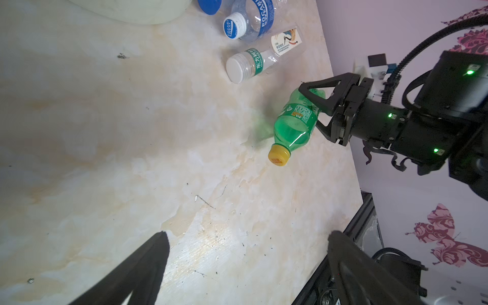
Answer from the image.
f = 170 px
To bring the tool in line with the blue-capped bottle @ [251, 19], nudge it right.
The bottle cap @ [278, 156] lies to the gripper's right.
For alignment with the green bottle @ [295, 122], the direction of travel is right.
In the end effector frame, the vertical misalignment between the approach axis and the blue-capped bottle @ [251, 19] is 5.2 inches up.
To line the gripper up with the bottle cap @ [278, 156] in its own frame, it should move 2.1 inches right and 1.8 inches down.
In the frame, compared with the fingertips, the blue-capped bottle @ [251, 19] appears higher.
